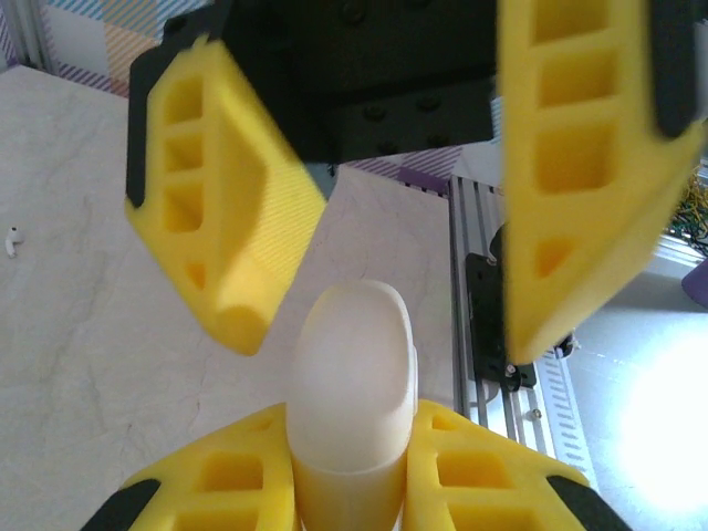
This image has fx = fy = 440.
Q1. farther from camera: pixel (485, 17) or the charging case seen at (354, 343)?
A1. pixel (485, 17)

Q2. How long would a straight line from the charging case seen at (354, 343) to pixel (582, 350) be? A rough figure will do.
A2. 0.57m

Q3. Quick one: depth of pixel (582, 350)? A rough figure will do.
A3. 0.54m

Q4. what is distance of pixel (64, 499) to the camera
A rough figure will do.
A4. 0.30m

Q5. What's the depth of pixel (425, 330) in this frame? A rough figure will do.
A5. 0.50m

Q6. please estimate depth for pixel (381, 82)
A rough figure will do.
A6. 0.12m

